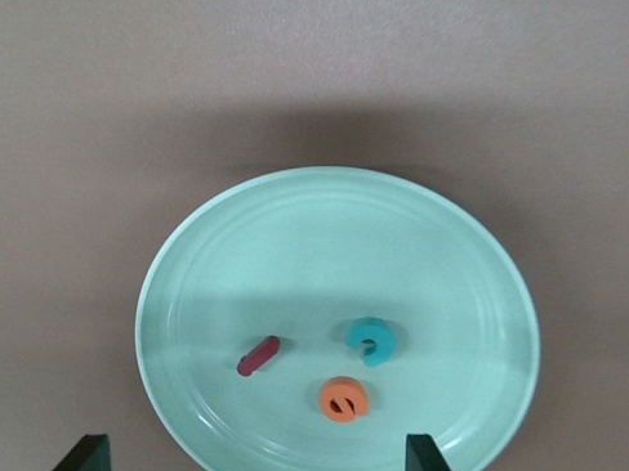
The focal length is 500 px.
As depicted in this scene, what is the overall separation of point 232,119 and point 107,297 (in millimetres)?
123

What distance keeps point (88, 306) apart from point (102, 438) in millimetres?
150

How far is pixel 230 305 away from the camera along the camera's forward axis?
0.26m

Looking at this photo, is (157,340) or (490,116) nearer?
(490,116)

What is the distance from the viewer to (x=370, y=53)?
0.22 m

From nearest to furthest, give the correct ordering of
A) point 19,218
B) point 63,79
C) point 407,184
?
point 407,184 < point 63,79 < point 19,218

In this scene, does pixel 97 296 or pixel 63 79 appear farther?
pixel 97 296

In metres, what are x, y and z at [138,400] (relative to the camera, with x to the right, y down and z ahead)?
(-0.106, 0.100, 0.291)

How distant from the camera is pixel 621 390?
26.4 cm

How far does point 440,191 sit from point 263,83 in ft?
0.32

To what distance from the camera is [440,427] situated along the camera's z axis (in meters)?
0.27

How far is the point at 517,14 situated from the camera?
21.6 centimetres

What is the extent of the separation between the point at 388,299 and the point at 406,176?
0.06 metres

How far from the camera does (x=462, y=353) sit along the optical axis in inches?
10.10

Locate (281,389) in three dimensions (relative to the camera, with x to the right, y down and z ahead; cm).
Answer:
(-1.8, 8.6, 27.4)

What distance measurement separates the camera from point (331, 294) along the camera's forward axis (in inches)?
10.04

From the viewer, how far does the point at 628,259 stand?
243 millimetres

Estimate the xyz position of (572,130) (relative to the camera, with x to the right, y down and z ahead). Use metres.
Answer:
(0.114, -0.046, 0.228)

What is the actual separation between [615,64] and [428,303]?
5.17 inches

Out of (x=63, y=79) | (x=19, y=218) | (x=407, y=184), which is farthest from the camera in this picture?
(x=19, y=218)

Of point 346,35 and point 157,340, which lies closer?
point 346,35

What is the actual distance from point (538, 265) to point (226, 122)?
0.17 m

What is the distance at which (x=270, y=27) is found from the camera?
0.22m
